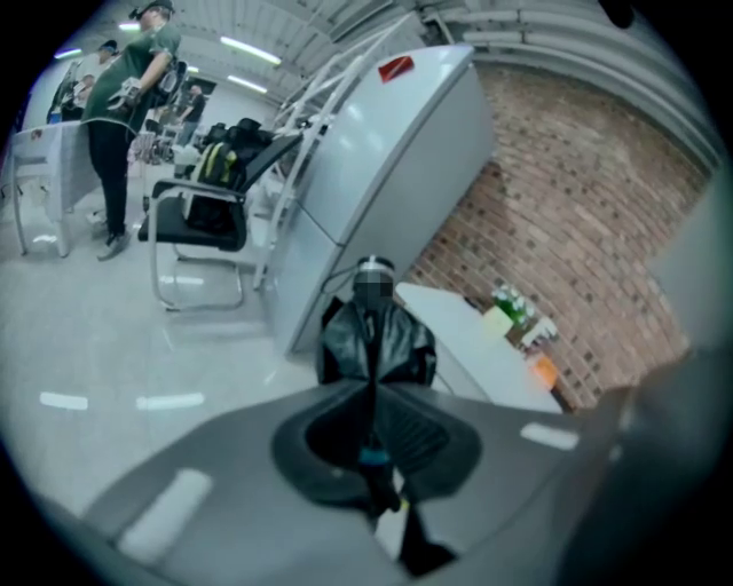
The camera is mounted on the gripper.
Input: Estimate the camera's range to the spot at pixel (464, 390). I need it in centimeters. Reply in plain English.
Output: It's 29.4 cm away.
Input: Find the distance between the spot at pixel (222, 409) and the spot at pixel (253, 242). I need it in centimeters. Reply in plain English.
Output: Estimated: 113.9 cm.
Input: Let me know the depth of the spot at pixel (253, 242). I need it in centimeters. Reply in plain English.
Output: 116.9 cm from the camera.
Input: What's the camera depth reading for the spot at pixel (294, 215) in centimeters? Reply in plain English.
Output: It's about 73.6 cm away.
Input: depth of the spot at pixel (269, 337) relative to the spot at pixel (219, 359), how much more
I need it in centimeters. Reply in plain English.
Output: Roughly 24.9 cm farther from the camera.
